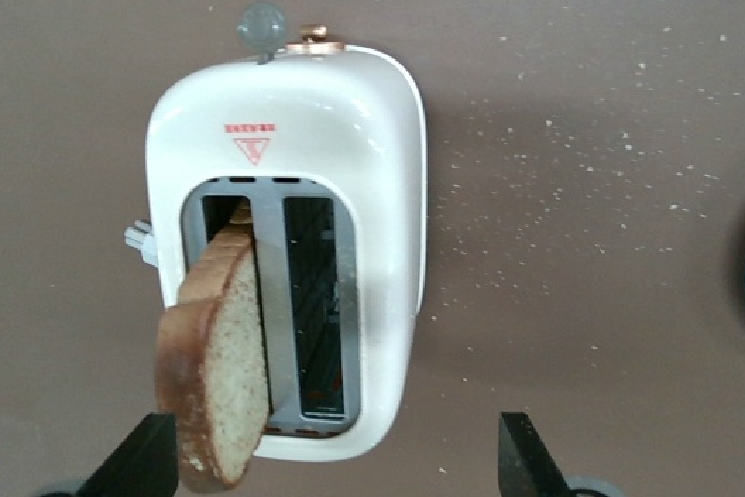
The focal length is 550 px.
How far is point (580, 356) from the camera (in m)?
0.444
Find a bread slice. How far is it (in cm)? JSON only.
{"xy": [210, 360], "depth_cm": 22.0}
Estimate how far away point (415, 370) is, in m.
0.470
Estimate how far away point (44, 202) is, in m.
0.463
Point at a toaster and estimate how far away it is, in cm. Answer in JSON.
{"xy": [305, 130], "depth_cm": 24.6}
